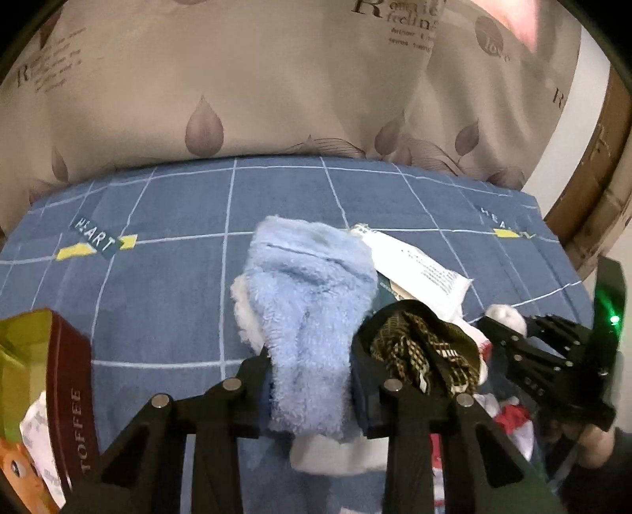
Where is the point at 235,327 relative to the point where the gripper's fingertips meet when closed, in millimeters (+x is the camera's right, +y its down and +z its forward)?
(-55, 5, 36)

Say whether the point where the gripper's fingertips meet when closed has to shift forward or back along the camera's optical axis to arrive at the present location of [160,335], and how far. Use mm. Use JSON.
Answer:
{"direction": "forward", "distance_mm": 22}

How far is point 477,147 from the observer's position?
1.150ft

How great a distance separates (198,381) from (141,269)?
12.0 cm

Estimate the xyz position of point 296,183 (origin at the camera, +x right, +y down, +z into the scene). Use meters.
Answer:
(-0.019, -0.111, 0.287)

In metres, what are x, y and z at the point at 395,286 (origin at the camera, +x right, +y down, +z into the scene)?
(0.058, 0.009, 0.161)

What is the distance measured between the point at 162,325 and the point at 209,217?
125mm

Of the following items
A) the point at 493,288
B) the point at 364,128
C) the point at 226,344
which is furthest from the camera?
the point at 364,128

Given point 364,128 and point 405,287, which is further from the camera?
point 364,128

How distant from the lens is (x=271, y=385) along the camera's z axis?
88 mm

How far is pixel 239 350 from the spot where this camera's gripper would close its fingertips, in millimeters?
59

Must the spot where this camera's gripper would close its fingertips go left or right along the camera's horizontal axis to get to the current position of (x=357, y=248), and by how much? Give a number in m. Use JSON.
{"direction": "right", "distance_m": 0.024}

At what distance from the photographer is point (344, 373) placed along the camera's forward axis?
0.307 feet

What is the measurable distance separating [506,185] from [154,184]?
2.351ft

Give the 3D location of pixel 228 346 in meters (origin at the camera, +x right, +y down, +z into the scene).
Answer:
(-0.058, 0.051, 0.157)

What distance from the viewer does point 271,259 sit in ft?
0.38

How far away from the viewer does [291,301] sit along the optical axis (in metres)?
0.11

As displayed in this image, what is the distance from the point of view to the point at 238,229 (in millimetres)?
228

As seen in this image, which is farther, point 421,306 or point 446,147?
point 446,147

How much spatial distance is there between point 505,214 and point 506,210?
2.5 cm

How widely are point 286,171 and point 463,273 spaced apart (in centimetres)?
25.3

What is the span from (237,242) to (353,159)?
0.24 metres

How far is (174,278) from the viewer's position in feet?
0.60

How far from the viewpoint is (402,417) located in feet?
0.20

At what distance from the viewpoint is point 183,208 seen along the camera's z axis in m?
0.24

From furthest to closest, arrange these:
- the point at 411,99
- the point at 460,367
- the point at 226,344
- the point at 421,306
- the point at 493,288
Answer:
the point at 411,99 > the point at 493,288 > the point at 226,344 > the point at 421,306 > the point at 460,367
